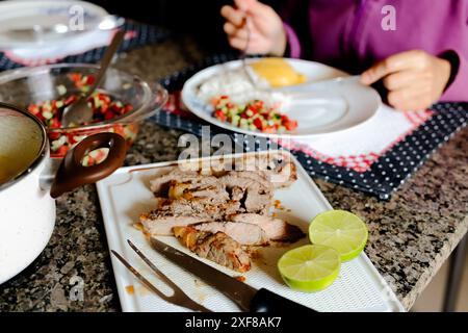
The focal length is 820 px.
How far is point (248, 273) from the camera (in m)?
0.766
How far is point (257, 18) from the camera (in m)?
1.191
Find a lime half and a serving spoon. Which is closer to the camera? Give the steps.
Lime half: pixel (310, 267), depth ≈ 73.9 cm
Serving spoon: pixel (81, 104), depth ≈ 97.7 cm
Compare the depths: 73.9 < 97.7
Closer to the camera: lime half
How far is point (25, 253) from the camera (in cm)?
74.4
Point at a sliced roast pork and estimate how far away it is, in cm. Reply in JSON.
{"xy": [214, 248], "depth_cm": 77.1}
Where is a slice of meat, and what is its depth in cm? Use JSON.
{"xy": [200, 208], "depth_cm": 81.6}
